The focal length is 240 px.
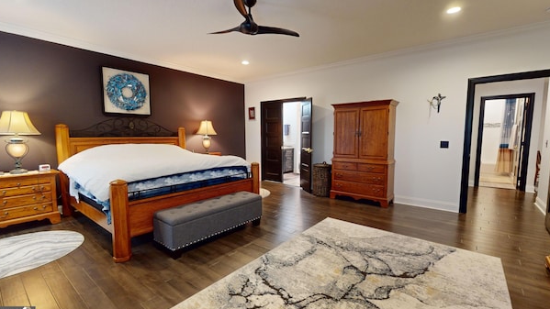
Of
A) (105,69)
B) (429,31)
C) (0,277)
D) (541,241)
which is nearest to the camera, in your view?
(0,277)

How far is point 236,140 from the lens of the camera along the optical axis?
657 cm

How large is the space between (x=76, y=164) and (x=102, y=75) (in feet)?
5.72

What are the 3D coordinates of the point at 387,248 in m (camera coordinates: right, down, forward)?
(1.22, 1.03, 2.62)

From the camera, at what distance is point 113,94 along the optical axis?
4.27 m

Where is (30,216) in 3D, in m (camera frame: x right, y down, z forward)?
(-3.18, 0.82, 3.24)

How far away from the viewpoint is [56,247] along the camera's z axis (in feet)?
9.01

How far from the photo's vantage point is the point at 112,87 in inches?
167

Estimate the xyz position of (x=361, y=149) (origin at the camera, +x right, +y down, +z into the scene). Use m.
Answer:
(1.54, -0.08, 4.32)

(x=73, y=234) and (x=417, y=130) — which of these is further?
(x=417, y=130)

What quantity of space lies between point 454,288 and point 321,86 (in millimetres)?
4225

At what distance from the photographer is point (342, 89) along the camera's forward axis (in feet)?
16.3

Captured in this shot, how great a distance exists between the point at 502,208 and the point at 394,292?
358 cm

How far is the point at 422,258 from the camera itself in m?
2.42

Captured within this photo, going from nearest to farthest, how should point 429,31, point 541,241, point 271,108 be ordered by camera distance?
point 541,241, point 429,31, point 271,108

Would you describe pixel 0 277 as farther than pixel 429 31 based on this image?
No

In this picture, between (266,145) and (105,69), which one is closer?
(105,69)

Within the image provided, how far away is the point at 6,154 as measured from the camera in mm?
3417

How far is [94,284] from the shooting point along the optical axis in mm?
2070

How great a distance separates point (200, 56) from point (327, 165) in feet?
10.5

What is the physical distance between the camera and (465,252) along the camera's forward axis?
2527 mm

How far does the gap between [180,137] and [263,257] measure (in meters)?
3.58

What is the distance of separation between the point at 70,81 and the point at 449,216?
244 inches
